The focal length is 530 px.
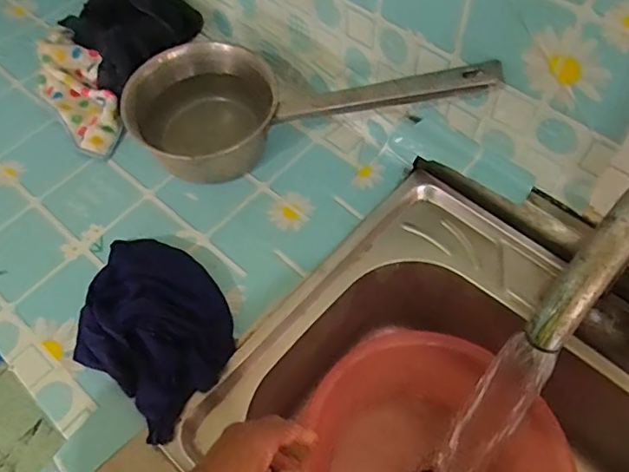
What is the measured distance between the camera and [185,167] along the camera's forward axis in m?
0.60

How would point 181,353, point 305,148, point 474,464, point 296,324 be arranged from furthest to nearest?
point 305,148, point 296,324, point 181,353, point 474,464

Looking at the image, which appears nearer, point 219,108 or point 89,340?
point 89,340

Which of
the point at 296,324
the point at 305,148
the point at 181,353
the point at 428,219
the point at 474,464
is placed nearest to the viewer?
the point at 474,464

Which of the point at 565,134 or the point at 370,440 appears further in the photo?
the point at 370,440

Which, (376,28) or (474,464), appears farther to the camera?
(376,28)

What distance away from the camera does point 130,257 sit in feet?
1.85

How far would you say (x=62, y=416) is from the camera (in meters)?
0.52

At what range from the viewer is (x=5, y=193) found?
2.128 ft

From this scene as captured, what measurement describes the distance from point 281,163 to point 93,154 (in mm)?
241

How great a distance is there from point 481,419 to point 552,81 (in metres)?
0.30

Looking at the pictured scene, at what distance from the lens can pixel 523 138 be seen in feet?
1.78

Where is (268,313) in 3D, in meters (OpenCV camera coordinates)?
(-0.049, 0.082, 0.559)

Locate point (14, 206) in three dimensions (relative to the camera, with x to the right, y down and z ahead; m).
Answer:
(-0.366, -0.036, 0.643)

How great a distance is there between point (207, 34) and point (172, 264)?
1.378 ft

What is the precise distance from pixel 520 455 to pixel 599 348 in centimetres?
18.4

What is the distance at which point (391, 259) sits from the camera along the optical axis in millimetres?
600

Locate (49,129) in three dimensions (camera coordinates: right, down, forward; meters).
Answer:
(-0.364, -0.146, 0.727)

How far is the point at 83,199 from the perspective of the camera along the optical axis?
658 mm

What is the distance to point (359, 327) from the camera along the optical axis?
66.4 cm

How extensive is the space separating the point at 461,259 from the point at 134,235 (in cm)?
37.7

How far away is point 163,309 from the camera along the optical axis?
1.698ft

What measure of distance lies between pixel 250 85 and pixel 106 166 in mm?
212
